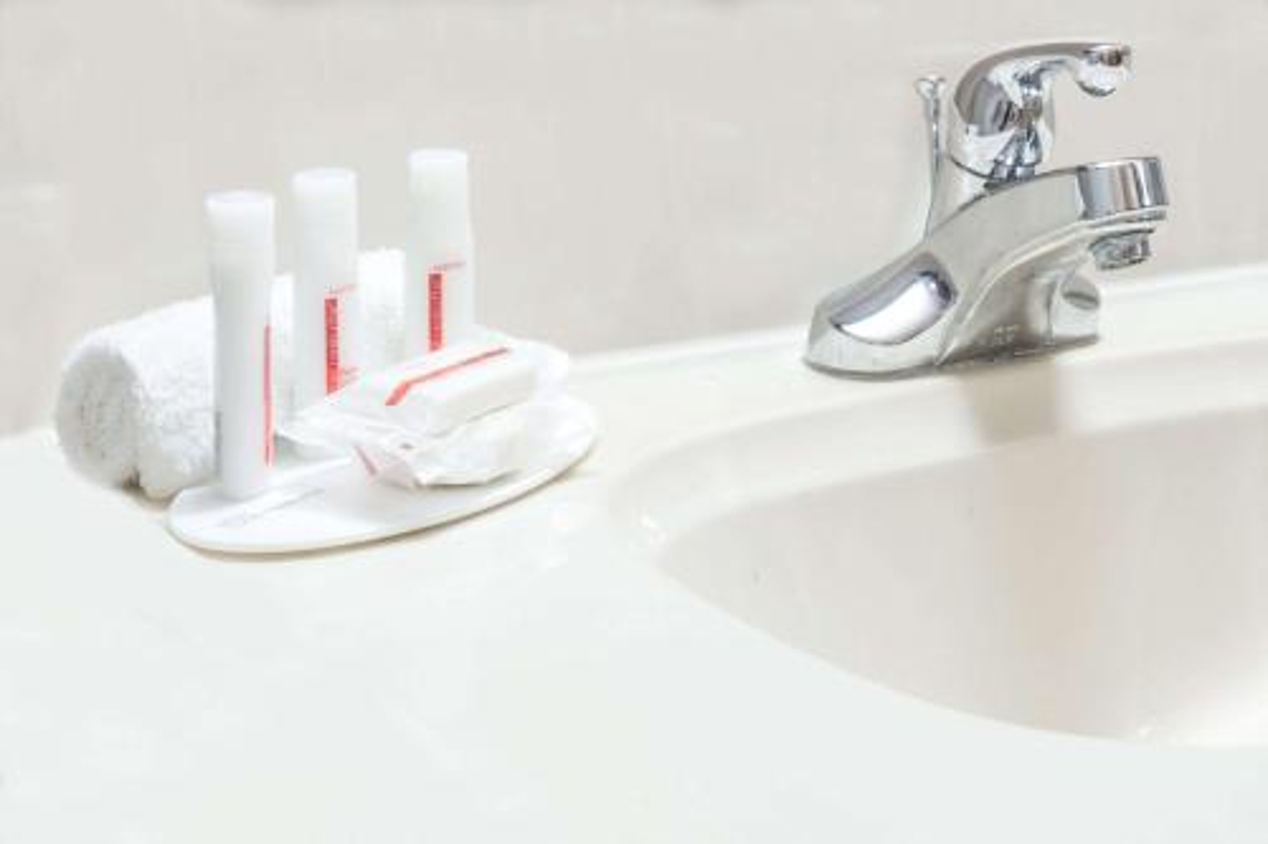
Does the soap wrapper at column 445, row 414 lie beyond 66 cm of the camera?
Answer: Yes
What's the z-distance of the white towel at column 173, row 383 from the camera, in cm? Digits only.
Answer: 111.1
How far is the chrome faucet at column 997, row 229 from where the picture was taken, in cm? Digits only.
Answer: 127.2
